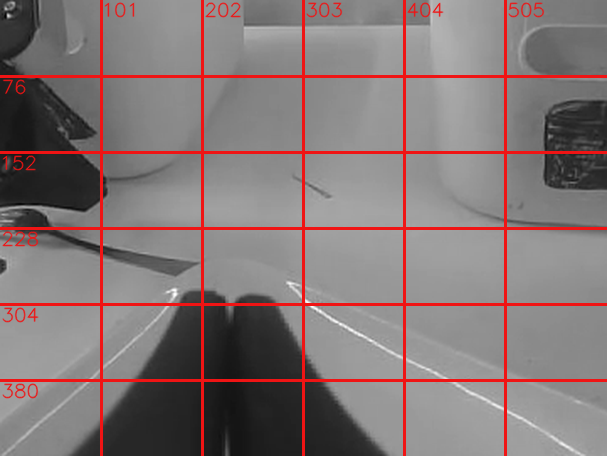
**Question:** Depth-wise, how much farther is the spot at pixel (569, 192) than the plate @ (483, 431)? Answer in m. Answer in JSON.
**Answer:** {"value_m": 0.10}

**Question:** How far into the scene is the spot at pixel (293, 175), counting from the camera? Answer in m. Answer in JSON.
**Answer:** {"value_m": 0.54}

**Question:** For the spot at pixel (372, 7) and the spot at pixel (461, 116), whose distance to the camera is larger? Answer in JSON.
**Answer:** {"value": "spot at pixel (372, 7)"}

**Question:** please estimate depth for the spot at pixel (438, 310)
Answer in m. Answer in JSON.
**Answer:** {"value_m": 0.43}

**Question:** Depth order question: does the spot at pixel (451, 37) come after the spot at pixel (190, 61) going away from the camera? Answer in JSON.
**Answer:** {"value": false}

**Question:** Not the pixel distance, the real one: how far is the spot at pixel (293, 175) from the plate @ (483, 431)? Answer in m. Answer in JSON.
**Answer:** {"value_m": 0.22}

